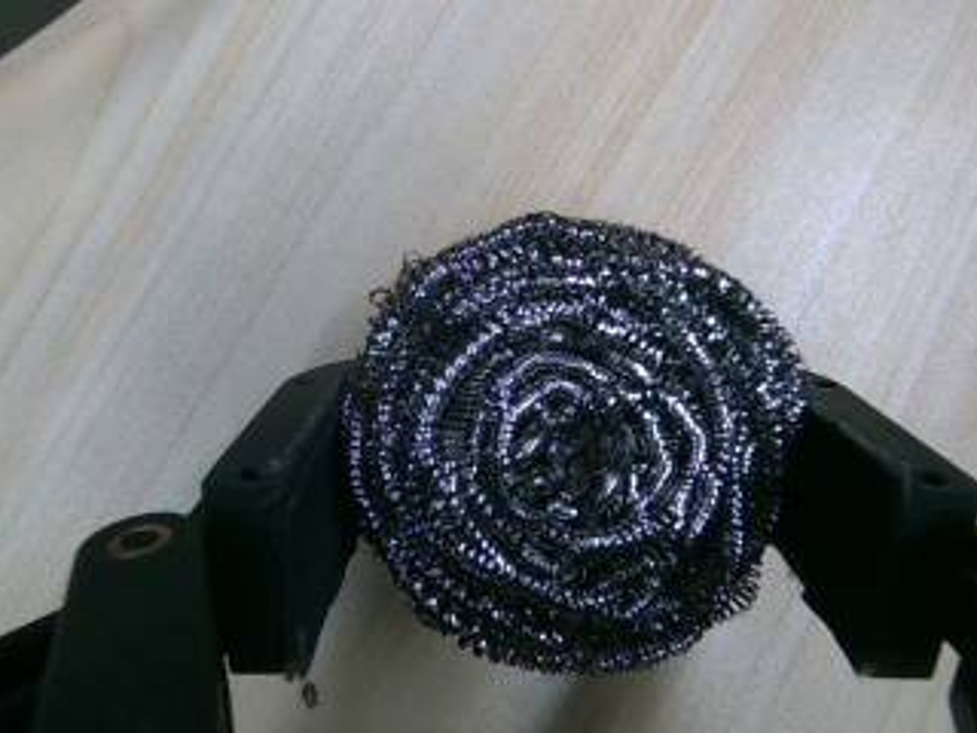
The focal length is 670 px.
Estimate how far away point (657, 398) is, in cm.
7.7
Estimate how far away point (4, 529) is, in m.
0.108
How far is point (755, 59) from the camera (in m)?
0.122
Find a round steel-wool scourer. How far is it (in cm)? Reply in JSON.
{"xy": [575, 386], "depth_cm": 7.7}
